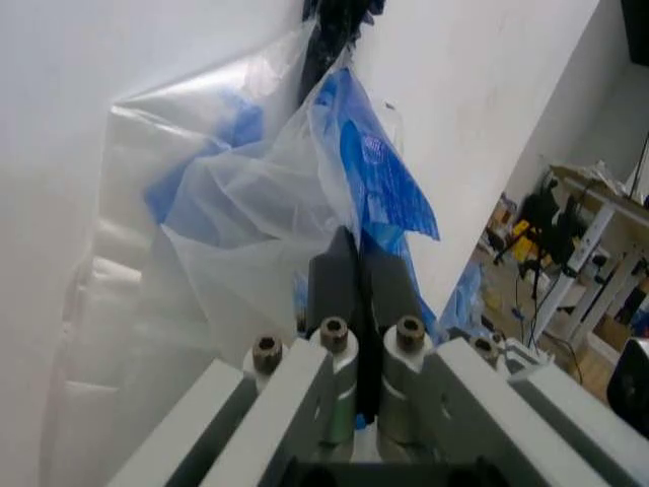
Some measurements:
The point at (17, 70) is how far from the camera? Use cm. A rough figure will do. Its depth is about 19 centimeters.
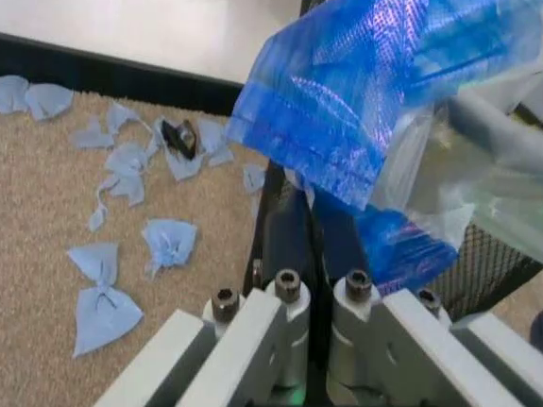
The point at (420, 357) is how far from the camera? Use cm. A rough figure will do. Its depth is about 6 centimeters.
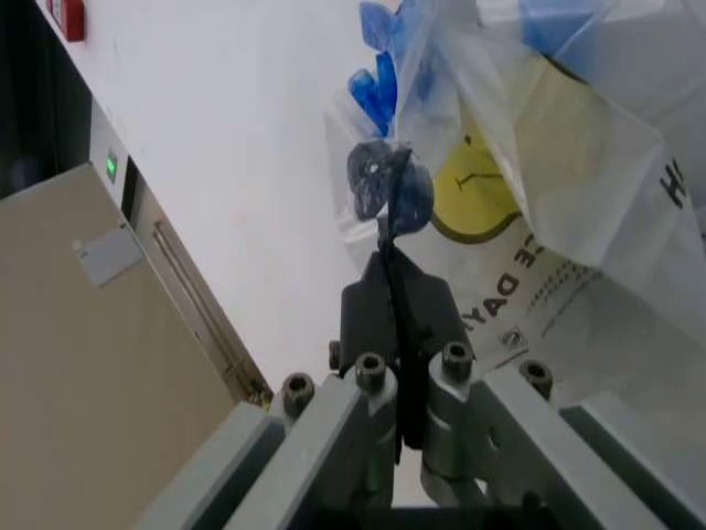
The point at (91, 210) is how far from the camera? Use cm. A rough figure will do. Its depth is about 206 centimeters.
